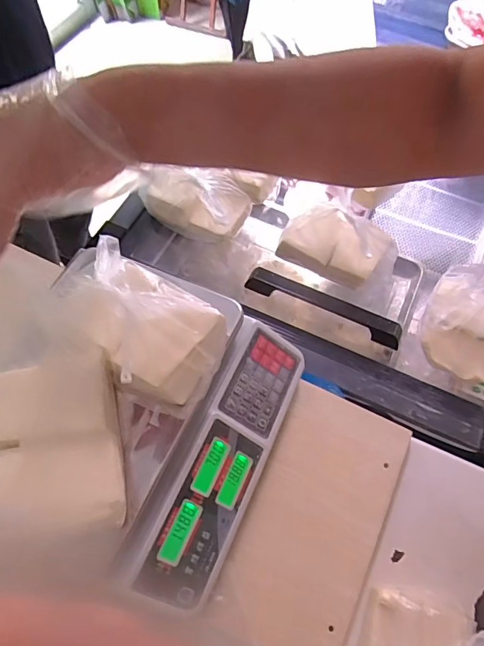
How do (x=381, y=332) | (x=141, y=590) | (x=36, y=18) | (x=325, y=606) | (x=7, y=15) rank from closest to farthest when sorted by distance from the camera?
(x=141, y=590) → (x=325, y=606) → (x=381, y=332) → (x=7, y=15) → (x=36, y=18)

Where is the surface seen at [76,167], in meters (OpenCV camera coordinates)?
(-0.098, -0.093, 0.281)

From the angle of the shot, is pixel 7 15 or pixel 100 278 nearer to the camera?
pixel 100 278

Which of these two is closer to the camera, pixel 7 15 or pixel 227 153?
pixel 227 153

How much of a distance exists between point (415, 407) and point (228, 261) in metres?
0.482

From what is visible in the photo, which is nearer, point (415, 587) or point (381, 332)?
point (415, 587)

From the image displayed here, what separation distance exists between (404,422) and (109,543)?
0.427 metres

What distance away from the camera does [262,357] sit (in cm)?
56.3

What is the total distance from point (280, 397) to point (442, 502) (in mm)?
249

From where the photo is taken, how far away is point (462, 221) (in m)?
1.232

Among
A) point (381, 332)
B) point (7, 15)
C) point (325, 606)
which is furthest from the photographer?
point (7, 15)

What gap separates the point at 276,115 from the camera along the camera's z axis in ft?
1.031

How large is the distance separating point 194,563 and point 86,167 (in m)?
0.387

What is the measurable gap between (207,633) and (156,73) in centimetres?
51.5

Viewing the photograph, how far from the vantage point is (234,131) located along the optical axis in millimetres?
317

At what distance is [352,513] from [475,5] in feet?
3.909

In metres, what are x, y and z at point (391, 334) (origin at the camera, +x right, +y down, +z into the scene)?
(0.236, 0.019, 0.679)

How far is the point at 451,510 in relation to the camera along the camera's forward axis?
21.35 inches

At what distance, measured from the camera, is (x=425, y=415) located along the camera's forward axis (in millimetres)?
641

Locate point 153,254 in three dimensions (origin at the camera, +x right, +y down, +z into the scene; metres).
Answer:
(-0.156, -0.123, 0.831)

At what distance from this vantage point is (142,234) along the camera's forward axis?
32.42 inches

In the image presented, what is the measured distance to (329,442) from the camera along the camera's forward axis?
566 millimetres

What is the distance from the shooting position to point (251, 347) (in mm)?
559
